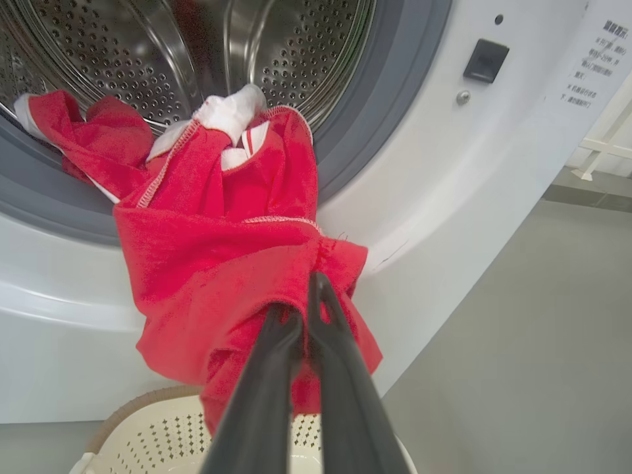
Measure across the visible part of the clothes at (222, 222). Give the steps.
Physical size ≈ 12.4 cm
Opposite edges: (128, 271), (317, 173)
Size in pixels = √((317 − 128)² + (271 − 173)²) = 213 px
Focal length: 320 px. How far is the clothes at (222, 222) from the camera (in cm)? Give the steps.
Depth = focal length × physical size / size in pixels = 320 × 12.4 / 213 = 18.6 cm
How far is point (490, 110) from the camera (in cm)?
20.7
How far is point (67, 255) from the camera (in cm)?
24.0
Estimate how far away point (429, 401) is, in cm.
50.0
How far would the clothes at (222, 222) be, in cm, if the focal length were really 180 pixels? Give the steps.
Depth = focal length × physical size / size in pixels = 180 × 12.4 / 213 = 10.5 cm
